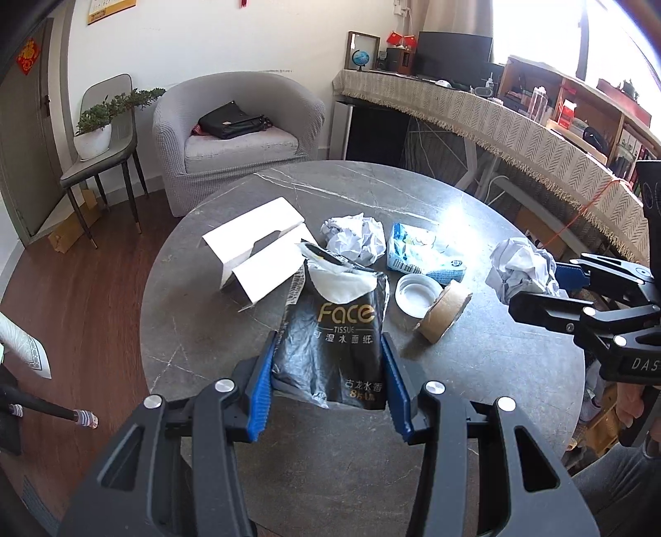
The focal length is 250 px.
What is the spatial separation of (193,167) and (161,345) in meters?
0.905

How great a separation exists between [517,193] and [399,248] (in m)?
1.057

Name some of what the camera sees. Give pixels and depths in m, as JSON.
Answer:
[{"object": "black Face tissue pack", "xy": [331, 351], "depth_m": 0.104}, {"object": "blue-white wrapper", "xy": [417, 252], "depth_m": 0.225}]

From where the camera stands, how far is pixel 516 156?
0.604 m

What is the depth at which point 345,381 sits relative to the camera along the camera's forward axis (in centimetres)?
9.6

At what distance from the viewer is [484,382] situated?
0.491 feet

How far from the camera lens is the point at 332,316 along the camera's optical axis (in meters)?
0.115

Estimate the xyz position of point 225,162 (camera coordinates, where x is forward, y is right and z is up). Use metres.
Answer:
(0.862, -0.401, 0.434)

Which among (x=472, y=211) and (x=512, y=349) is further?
(x=472, y=211)

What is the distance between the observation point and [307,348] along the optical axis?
0.344ft

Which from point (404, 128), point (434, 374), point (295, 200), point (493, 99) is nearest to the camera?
point (434, 374)

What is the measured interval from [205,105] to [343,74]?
34.88 inches

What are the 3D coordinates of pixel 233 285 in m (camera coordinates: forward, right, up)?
(0.192, -0.076, -0.009)

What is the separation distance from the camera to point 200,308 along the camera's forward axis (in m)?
0.173

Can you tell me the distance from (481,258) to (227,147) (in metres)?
0.961

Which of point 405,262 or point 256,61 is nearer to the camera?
point 405,262

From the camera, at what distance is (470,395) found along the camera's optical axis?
14.3cm

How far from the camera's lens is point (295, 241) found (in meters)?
0.186
